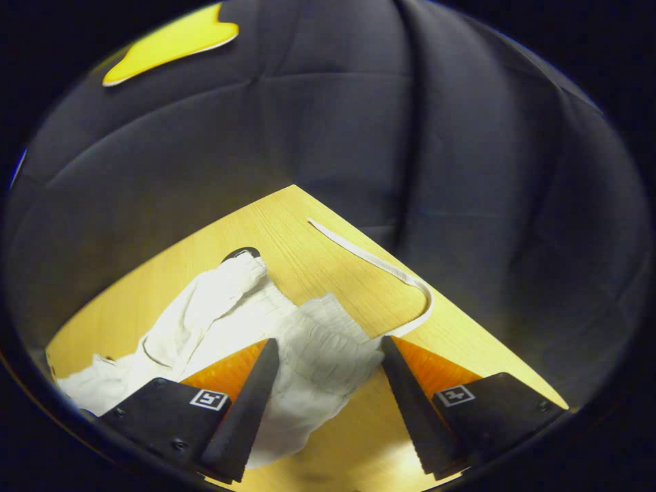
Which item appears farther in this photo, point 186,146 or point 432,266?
point 432,266

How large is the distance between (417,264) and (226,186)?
0.408 meters

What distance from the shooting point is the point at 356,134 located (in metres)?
0.344

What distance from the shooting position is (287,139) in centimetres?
28.8

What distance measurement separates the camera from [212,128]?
20.9 cm

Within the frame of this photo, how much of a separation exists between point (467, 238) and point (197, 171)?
465mm

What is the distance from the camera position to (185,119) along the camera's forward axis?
0.576 ft

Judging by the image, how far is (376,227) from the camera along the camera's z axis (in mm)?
472

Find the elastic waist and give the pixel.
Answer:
(325,335)

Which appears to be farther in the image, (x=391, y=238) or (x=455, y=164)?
(x=391, y=238)

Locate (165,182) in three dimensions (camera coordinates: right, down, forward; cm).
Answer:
(-21.8, -9.8, 22.3)

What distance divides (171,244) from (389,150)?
17.70 inches

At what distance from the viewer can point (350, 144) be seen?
1.166 feet

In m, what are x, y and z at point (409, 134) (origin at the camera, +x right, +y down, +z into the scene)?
(0.154, -0.239, 0.344)

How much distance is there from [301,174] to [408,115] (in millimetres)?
243

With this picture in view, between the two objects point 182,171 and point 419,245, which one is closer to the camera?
point 182,171

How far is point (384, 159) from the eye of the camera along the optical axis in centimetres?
39.4

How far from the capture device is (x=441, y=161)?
0.325m
